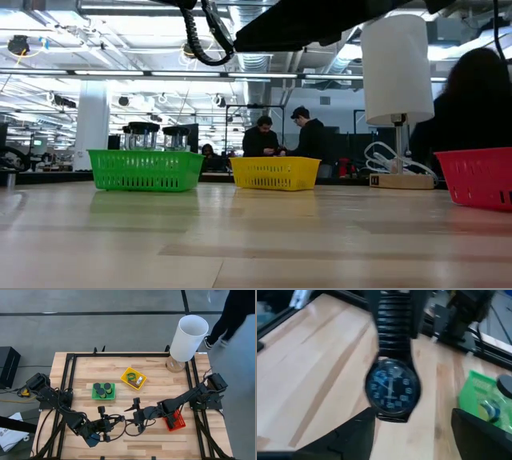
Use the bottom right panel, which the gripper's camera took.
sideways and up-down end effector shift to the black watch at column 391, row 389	Left by 13 millimeters and up by 14 millimeters.
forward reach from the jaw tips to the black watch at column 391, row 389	5 millimeters.
